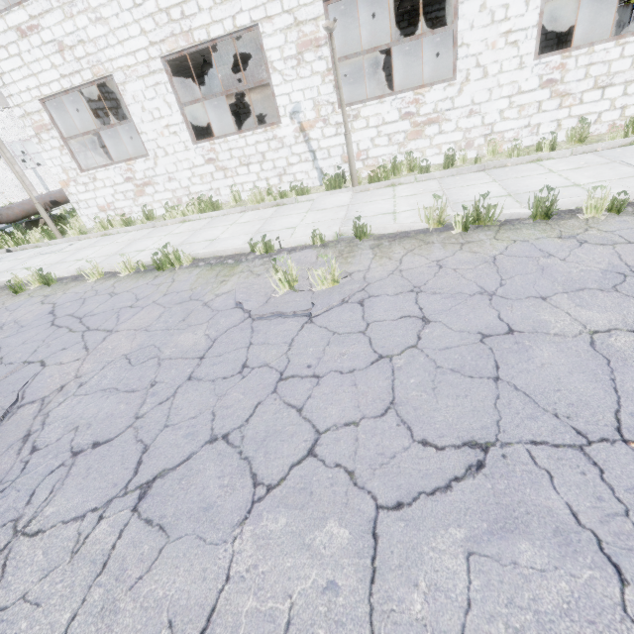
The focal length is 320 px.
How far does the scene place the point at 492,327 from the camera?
9.66ft

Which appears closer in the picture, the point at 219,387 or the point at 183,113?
the point at 219,387

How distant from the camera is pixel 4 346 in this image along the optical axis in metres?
4.89

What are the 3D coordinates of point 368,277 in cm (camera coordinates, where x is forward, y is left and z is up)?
(423, -68, 52)

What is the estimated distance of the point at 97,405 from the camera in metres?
3.23

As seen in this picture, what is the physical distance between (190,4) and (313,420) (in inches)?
407

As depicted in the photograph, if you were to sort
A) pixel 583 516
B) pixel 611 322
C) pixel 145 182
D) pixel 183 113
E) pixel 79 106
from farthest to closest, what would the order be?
pixel 79 106 → pixel 145 182 → pixel 183 113 → pixel 611 322 → pixel 583 516

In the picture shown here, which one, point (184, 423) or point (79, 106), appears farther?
point (79, 106)

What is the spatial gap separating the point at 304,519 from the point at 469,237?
13.9ft

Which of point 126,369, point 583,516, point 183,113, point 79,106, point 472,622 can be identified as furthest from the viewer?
point 79,106

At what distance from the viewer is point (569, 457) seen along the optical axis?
189 cm

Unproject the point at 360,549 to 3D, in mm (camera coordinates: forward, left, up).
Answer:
(1735, -236, -1272)

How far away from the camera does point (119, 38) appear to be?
27.5 feet

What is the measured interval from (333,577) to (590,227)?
4.90 meters

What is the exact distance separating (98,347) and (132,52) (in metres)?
8.87

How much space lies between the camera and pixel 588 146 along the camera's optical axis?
21.6 ft

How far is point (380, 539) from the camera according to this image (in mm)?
1752

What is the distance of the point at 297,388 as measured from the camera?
2828 mm

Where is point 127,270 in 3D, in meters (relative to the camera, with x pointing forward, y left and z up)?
(6.50, 3.89, 0.95)

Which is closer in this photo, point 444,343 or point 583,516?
point 583,516

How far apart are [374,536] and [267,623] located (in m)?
0.67

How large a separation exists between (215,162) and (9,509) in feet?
31.8

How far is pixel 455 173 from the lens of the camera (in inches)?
289
